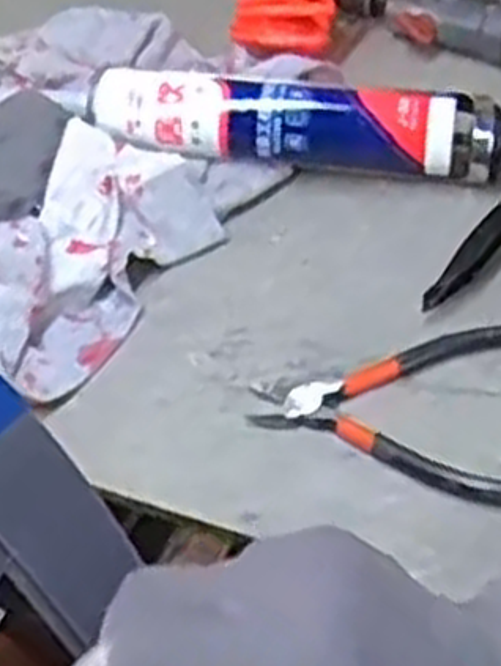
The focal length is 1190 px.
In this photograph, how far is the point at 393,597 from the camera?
1.069 feet

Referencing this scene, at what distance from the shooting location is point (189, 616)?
301 mm

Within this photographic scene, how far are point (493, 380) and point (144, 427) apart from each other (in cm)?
18.1

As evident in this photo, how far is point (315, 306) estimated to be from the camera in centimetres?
67.2

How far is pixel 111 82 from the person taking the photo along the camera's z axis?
749 mm

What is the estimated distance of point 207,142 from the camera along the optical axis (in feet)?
2.42

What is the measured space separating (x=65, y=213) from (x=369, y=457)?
242 millimetres

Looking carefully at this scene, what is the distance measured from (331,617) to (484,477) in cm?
27.3

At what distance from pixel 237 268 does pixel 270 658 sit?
43.0 centimetres

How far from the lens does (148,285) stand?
70.1 cm

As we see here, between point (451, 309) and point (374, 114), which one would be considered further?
point (374, 114)

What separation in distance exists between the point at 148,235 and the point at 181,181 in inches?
1.63

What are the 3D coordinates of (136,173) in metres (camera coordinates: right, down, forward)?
(-0.070, -0.098, 0.725)

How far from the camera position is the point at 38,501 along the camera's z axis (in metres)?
0.37

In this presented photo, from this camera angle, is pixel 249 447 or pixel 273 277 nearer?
pixel 249 447

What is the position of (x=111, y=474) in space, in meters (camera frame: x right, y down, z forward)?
(-0.068, 0.069, 0.601)

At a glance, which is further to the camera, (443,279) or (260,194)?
(260,194)

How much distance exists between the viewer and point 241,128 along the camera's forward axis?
2.424 ft

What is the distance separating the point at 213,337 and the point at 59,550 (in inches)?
11.58

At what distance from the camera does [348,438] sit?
1.940ft

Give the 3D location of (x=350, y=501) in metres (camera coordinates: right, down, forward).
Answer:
(0.047, 0.079, 0.571)
